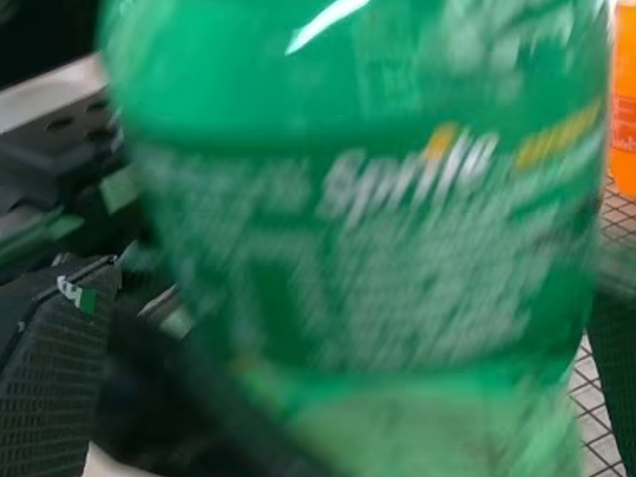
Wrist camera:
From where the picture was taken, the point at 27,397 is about 67 millimetres away.
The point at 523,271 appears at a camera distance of 79 millimetres.
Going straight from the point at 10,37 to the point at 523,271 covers 95 millimetres.
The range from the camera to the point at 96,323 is 88 millimetres.
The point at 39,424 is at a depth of 70 millimetres.
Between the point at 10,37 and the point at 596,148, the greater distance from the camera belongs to the point at 10,37.
